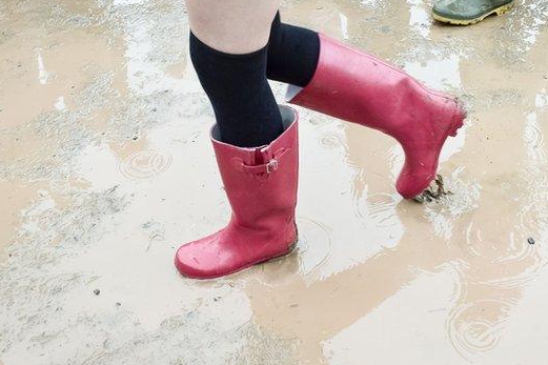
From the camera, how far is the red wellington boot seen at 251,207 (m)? 1.41 m
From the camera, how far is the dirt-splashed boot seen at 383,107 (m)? 1.46 m
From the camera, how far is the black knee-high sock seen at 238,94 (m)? 1.25 m
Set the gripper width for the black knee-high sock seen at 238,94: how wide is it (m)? 0.10 m
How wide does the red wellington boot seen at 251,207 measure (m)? 0.15 m
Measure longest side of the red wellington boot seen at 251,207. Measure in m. 0.34 m
